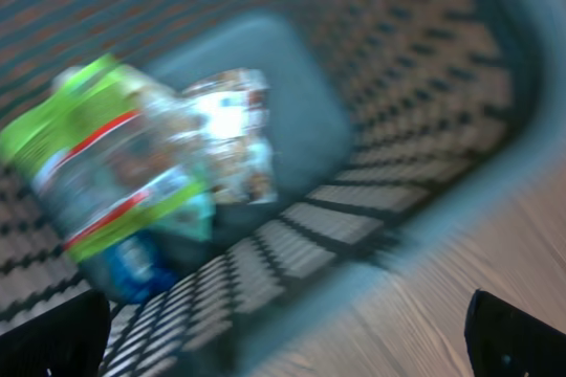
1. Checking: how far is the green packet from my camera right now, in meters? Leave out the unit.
0.34
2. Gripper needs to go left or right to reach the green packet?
left
